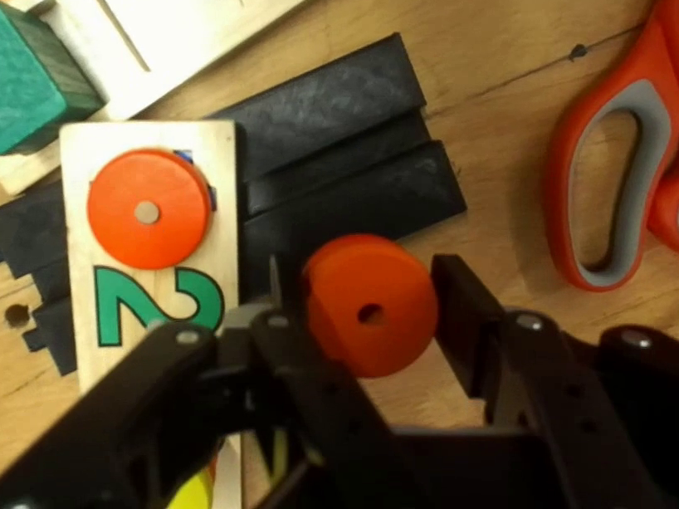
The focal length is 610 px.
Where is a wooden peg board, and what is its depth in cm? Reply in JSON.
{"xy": [80, 243], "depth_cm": 19.2}
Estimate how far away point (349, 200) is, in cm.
20.6
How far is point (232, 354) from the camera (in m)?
0.122
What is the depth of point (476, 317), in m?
0.135
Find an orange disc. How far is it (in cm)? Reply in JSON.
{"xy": [381, 286], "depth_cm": 15.8}
